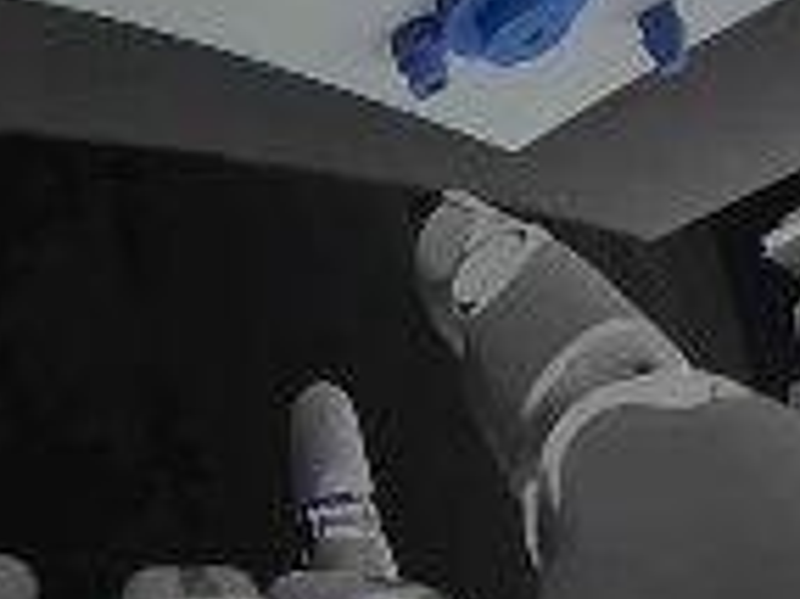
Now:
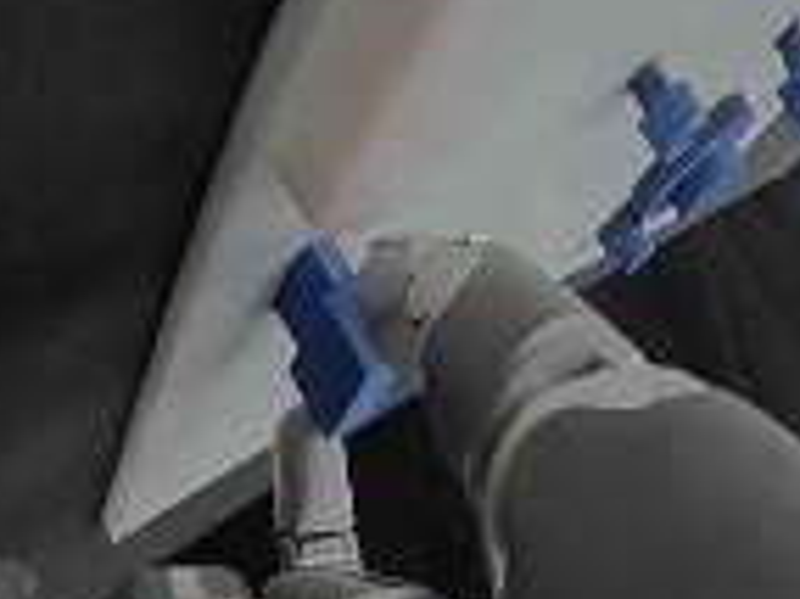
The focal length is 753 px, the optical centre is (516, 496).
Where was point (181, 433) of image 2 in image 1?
out of view
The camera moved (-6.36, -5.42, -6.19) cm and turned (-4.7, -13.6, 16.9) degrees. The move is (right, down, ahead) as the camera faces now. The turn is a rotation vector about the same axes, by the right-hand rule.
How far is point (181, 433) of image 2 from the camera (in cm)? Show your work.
Match in image 1: out of view, so can't triangulate
Estimated depth ≈ 16.2 cm
